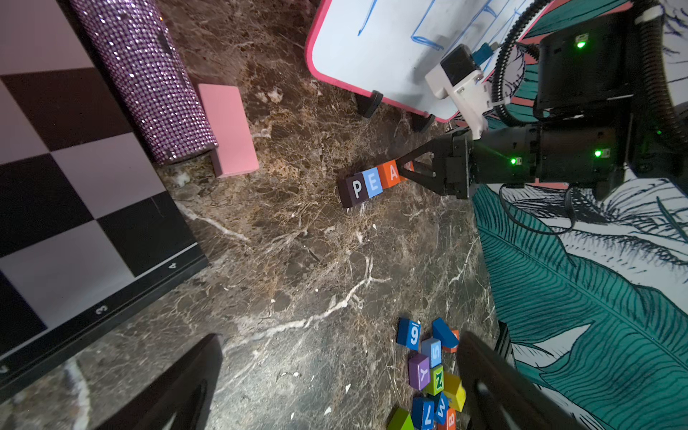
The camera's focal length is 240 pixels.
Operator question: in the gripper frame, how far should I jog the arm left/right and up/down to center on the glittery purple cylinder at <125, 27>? 0.108 m to the left; 0.110 m up.
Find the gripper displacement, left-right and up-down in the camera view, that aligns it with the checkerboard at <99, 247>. 0.113 m to the left; 0.021 m up.
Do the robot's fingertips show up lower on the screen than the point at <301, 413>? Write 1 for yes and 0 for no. 0.
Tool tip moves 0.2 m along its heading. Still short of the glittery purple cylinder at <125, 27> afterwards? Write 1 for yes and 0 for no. 0
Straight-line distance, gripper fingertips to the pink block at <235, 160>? 0.138 m.
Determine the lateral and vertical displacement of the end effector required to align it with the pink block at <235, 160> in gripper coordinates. 0.075 m to the left; 0.038 m up.
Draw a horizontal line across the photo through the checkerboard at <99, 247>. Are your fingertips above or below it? Below.
